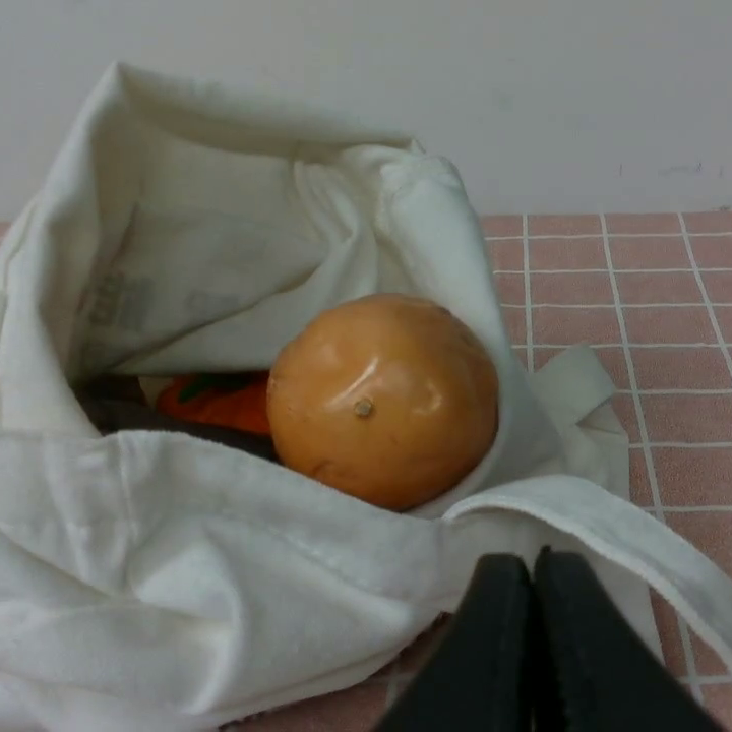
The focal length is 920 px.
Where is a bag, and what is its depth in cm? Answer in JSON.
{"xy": [123, 581], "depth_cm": 22.0}
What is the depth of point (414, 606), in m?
0.24
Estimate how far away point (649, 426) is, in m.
0.41
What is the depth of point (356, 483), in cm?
24.7
